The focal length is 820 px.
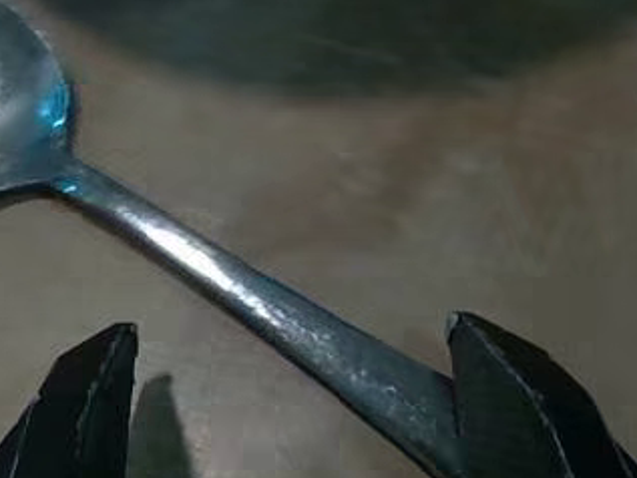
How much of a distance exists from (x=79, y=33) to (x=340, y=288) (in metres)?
0.066

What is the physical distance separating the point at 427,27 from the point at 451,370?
2.29 inches

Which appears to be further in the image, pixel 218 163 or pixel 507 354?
pixel 218 163

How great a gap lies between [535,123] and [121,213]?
6.4 cm

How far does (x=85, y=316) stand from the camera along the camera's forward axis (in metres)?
0.116

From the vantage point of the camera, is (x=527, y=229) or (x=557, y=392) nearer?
(x=557, y=392)

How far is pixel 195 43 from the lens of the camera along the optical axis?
138 millimetres

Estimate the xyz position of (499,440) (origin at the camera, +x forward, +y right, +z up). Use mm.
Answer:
(88, 19, -21)

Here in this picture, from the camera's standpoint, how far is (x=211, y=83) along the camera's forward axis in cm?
13.4

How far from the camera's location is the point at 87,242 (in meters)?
0.121

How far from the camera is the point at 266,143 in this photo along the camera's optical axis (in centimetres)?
12.9

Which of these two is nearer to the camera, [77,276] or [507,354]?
[507,354]

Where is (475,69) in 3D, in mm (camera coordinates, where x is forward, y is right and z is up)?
(134, 24, 27)

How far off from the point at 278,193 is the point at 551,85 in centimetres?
4.5

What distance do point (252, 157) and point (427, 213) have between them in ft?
0.092

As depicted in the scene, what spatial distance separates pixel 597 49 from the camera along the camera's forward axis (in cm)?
13.4

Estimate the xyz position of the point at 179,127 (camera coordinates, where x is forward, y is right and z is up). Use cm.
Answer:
(13.1, -2.2, 1.8)

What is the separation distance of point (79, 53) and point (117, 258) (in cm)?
4.0

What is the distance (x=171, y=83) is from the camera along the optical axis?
135mm

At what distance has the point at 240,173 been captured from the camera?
127 millimetres

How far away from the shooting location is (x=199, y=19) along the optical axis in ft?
0.461
